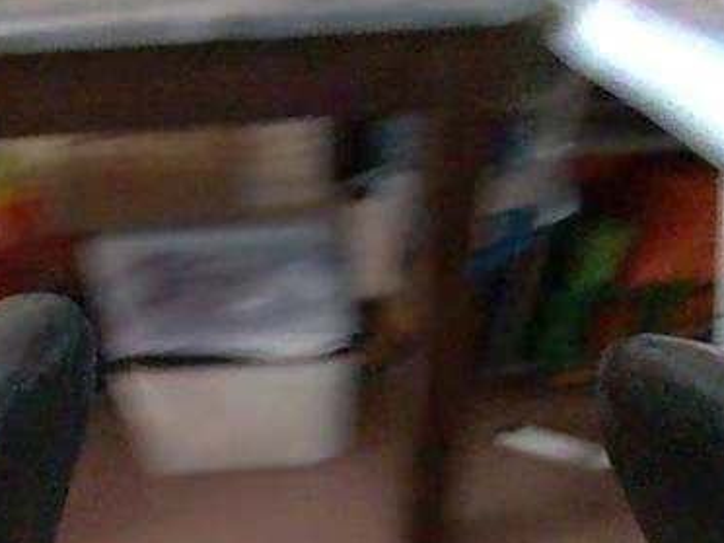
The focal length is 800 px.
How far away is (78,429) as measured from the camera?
0.301 ft

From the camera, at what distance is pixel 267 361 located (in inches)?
39.24

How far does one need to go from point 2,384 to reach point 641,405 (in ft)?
0.23

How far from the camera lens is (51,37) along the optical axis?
55.7 centimetres

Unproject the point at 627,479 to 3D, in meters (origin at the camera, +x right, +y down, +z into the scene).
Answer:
(0.032, 0.026, 0.098)

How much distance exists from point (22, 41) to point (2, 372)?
0.56 m

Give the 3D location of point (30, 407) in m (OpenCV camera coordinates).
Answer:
(-0.033, 0.013, 0.074)

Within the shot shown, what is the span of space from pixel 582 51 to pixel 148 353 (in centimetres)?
60.6

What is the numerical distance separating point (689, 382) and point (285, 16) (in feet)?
1.77

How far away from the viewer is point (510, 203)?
96.5cm

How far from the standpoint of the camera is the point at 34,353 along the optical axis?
80mm

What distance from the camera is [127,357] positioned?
96.2 cm

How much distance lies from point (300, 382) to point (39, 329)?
955 mm

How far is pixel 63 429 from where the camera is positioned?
0.09 metres

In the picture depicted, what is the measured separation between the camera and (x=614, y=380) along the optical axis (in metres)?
0.10

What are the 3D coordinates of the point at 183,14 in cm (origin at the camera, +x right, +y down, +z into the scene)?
(-13.1, -18.8, 57.5)

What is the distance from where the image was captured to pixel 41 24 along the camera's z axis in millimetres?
557

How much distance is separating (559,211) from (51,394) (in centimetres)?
92.8
